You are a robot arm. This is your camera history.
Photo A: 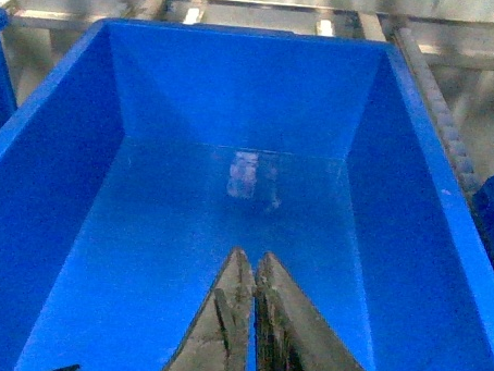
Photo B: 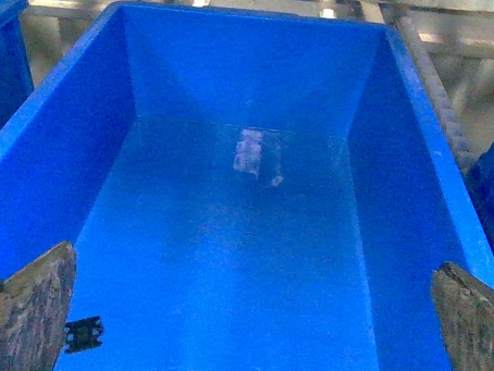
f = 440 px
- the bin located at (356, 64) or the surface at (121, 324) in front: the surface at (121, 324)
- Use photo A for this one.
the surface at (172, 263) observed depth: 0.47 m
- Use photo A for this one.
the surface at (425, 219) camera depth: 0.35 m
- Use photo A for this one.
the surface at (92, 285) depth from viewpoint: 0.43 m
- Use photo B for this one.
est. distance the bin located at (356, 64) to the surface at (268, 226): 0.25 m
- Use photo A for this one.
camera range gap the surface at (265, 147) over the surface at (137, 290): 0.20 m
